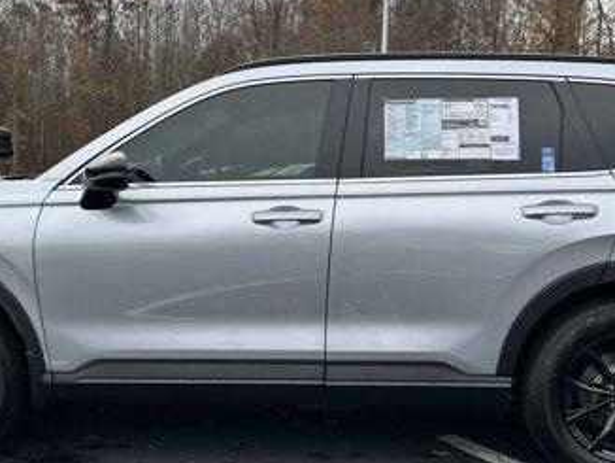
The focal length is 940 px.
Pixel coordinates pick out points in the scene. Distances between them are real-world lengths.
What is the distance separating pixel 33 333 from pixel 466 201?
6.56ft

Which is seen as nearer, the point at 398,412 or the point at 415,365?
the point at 415,365

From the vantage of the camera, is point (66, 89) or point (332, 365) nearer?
point (332, 365)

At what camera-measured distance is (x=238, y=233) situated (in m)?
4.07

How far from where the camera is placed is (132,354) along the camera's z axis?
4135 mm

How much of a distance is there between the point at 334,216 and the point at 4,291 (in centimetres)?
150

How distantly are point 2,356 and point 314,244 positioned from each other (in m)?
1.48

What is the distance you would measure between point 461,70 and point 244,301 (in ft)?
4.71

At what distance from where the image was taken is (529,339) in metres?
4.17

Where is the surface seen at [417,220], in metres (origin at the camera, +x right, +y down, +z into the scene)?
(0.47, -0.05, 4.02)

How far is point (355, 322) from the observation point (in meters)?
4.07

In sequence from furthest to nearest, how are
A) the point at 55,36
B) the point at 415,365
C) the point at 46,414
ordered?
1. the point at 55,36
2. the point at 46,414
3. the point at 415,365

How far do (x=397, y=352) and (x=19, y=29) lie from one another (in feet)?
102

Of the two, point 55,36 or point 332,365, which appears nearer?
point 332,365

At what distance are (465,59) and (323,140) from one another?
78 centimetres

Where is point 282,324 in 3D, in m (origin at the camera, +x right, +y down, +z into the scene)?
(-0.11, 0.40, 4.10)

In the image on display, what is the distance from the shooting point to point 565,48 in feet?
86.7

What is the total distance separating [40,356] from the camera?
4178 mm

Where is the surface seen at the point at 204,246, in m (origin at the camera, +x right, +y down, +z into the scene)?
(-0.45, 0.07, 4.07)

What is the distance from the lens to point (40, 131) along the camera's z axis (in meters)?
32.7

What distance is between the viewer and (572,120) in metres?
4.21

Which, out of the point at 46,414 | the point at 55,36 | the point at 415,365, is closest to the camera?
the point at 415,365

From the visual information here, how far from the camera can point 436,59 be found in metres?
4.35
